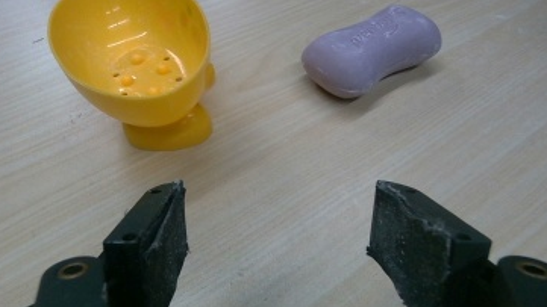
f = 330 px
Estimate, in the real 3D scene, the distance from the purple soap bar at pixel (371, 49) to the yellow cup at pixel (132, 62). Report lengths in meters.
Roughly 0.140 m.

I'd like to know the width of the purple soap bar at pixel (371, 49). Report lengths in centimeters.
Roughly 3.8 cm.

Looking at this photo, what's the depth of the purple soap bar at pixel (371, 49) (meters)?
Roughly 0.191 m.

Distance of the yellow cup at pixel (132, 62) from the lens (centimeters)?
Roughly 19.1 cm.

